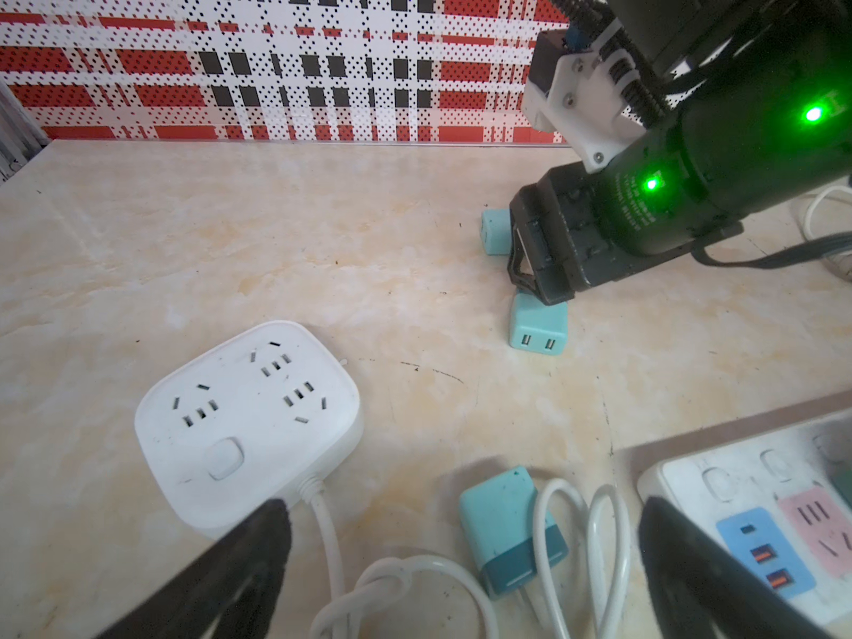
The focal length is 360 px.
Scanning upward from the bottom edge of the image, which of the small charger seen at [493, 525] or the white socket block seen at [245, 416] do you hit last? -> the white socket block
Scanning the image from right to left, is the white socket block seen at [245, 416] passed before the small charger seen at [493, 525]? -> no
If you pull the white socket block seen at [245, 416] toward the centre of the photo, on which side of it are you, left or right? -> right
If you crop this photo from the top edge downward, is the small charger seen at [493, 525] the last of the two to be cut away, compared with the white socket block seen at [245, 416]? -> yes
